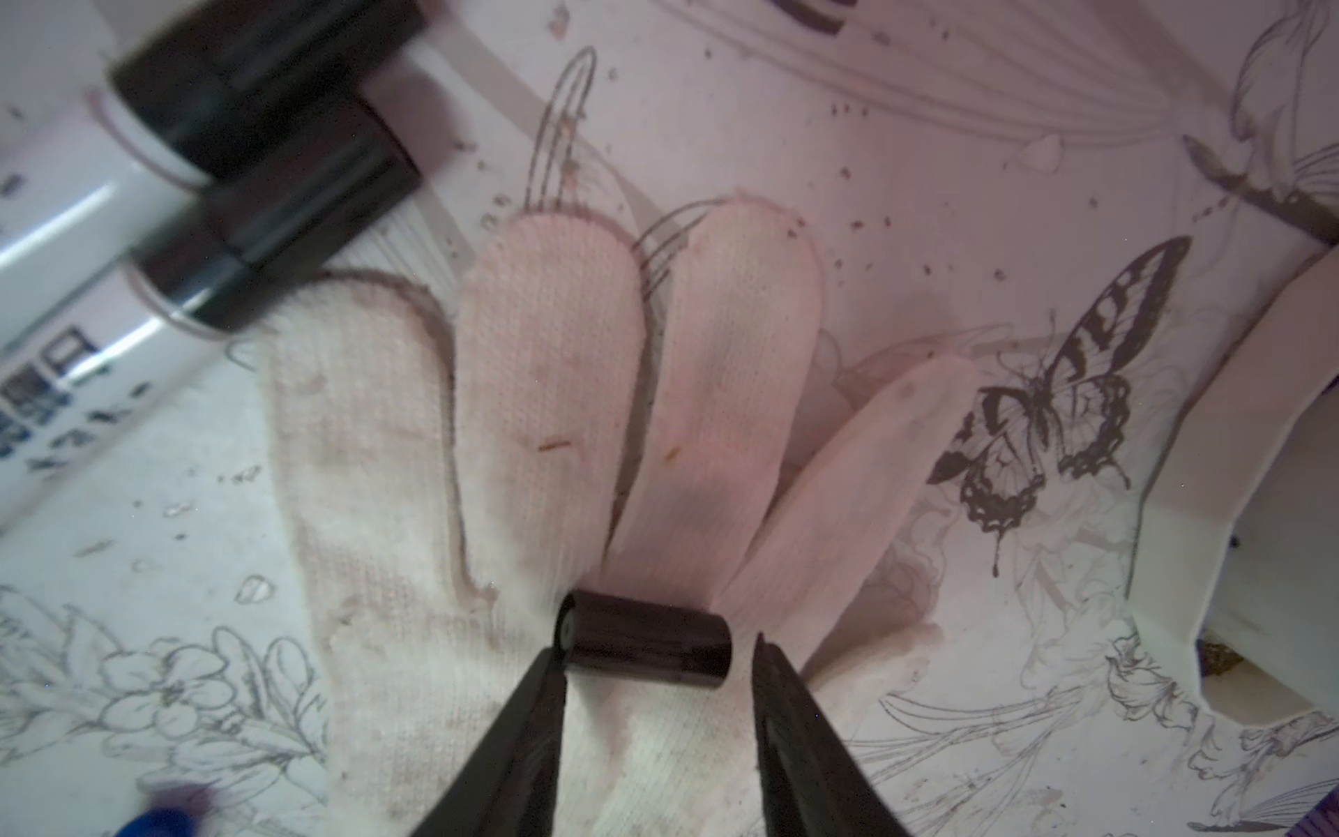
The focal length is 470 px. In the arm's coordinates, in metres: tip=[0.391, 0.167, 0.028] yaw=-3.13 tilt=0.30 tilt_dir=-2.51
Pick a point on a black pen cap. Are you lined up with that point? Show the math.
Black pen cap: pixel (645, 649)
Spot straight below the gripper: (660, 678)
Gap right in the picture ≈ -0.004 m
Gap up in the picture ≈ 0.011 m
Picture right, in the arm's axes = (cos(yaw), sin(yaw)) = (cos(-3.13), sin(-3.13)) = (-1.000, -0.012)
Picture up, in the arm's axes = (-sin(yaw), cos(yaw)) = (0.012, -1.000)
Move = gap right × picture right + gap up × picture up = -0.004 × (-1.000, -0.012) + 0.011 × (0.012, -1.000) = (0.004, -0.011) m
New position = tip + move = (0.391, 0.167) + (0.004, -0.011) = (0.395, 0.156) m
Length of the move = √(0.004² + (-0.011)²) = 0.012 m
Lined up (within 0.02 m)? 0.012 < 0.02, so yes
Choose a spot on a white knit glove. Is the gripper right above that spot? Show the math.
White knit glove: pixel (508, 435)
Spot straight below the gripper: (660, 678)
Gap right in the picture ≈ -0.026 m
Gap up in the picture ≈ 0.046 m
Picture right, in the arm's axes = (cos(yaw), sin(yaw)) = (cos(-3.13), sin(-3.13)) = (-1.000, -0.012)
Picture up, in the arm's axes = (-sin(yaw), cos(yaw)) = (0.012, -1.000)
Move = gap right × picture right + gap up × picture up = -0.026 × (-1.000, -0.012) + 0.046 × (0.012, -1.000) = (0.027, -0.046) m
New position = tip + move = (0.391, 0.167) + (0.027, -0.046) = (0.418, 0.121) m
Length of the move = √(0.027² + (-0.046)²) = 0.053 m
Lined up (within 0.02 m)? 0.053 ≥ 0.02, so no
